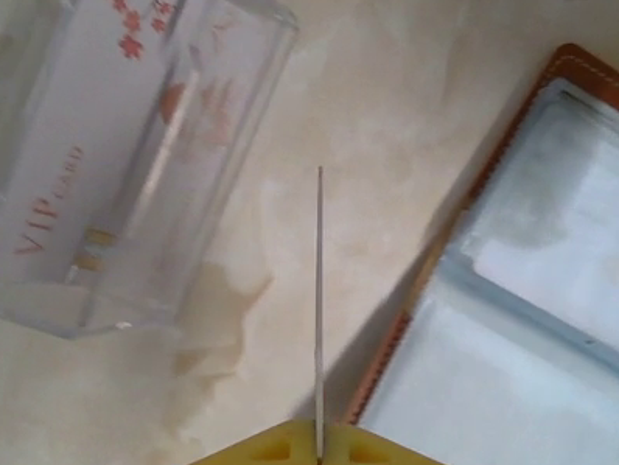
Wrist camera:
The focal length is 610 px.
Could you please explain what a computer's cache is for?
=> A cache keeps frequently used data close at hand so that it can be accessed more quickly.
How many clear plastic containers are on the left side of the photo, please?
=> There is one clear plastic container on the left.
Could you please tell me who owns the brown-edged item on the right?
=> Sorry, the photo can't show that.
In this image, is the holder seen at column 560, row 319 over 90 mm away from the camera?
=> yep
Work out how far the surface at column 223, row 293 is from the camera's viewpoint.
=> around 201 mm
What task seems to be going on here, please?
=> A gripper seems to be positioned above a table with a clear container and a brown-edged wallet-like item, perhaps to handle one of them.
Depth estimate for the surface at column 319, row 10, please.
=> around 190 mm
